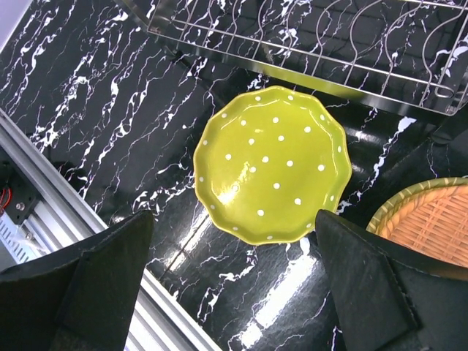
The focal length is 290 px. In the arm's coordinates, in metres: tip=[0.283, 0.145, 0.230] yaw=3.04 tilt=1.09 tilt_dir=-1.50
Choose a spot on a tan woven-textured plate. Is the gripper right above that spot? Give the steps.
Tan woven-textured plate: pixel (428, 223)
Spot straight below the gripper: (290, 225)
Offset right in the image ≈ 0.140 m
Offset up in the image ≈ -0.002 m
Image right, in the arm's axes = (cos(yaw), sin(yaw)) = (cos(3.04), sin(3.04)) = (-0.995, 0.101)
Image up, in the arm's axes = (-sin(yaw), cos(yaw)) = (-0.101, -0.995)
Move = offset right × image right + offset up × image up = 0.140 × (-0.995, 0.101) + (-0.002) × (-0.101, -0.995) = (-0.139, 0.016) m
Target = tip + move = (0.283, 0.145) + (-0.139, 0.016) = (0.144, 0.161) m
Distance to move = √((-0.139)² + 0.016²) = 0.140 m
Lined up (within 0.02 m)? 0.140 ≥ 0.02, so no
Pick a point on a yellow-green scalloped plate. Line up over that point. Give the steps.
Yellow-green scalloped plate: pixel (272, 164)
Spot straight below the gripper: (290, 225)
Offset right in the image ≈ -0.019 m
Offset up in the image ≈ 0.076 m
Image right, in the arm's axes = (cos(yaw), sin(yaw)) = (cos(3.04), sin(3.04)) = (-0.995, 0.101)
Image up, in the arm's axes = (-sin(yaw), cos(yaw)) = (-0.101, -0.995)
Move = offset right × image right + offset up × image up = -0.019 × (-0.995, 0.101) + 0.076 × (-0.101, -0.995) = (0.011, -0.078) m
Target = tip + move = (0.283, 0.145) + (0.011, -0.078) = (0.294, 0.067) m
Distance to move = √(0.011² + (-0.078)²) = 0.079 m
Lined up already (within 0.02 m)? 0.079 ≥ 0.02, so no
